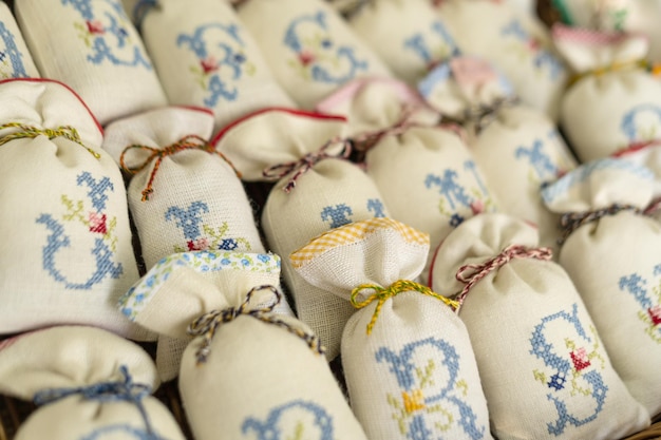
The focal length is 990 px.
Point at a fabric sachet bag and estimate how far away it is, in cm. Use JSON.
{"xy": [182, 195], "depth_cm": 42.0}
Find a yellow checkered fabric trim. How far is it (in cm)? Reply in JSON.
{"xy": [355, 236], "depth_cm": 41.2}
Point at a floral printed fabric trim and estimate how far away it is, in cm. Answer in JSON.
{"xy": [194, 264], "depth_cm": 38.7}
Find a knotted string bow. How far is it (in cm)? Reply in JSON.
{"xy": [242, 310], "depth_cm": 38.7}
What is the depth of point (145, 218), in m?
0.422
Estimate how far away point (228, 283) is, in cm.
39.5
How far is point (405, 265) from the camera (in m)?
0.422
